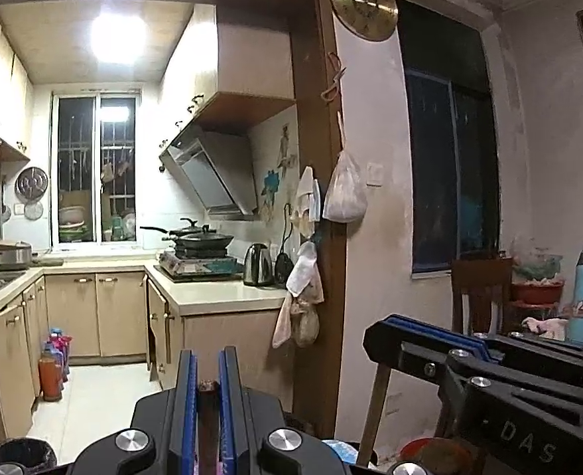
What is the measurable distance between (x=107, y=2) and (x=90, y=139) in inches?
63.19

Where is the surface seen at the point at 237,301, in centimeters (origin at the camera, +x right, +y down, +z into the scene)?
(-22.1, 26.2, 166.2)

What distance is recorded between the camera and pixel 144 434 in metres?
0.074

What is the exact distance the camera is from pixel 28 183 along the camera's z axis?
2.805 metres

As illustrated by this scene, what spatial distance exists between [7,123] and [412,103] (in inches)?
91.50

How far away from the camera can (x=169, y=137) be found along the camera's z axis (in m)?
2.604

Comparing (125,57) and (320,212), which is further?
(125,57)

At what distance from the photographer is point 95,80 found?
2974 mm

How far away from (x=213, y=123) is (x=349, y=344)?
4.425ft

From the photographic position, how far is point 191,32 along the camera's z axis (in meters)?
2.022

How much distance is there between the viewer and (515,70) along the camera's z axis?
2.077 metres

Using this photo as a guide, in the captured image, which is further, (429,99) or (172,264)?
(172,264)

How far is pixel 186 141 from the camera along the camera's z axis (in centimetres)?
235.7

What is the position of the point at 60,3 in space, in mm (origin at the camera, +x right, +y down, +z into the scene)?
(-1168, -1302, 1690)

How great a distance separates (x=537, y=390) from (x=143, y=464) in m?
0.115

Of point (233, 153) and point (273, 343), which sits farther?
point (233, 153)

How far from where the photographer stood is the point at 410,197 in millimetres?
1693

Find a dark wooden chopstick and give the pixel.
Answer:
(208, 465)
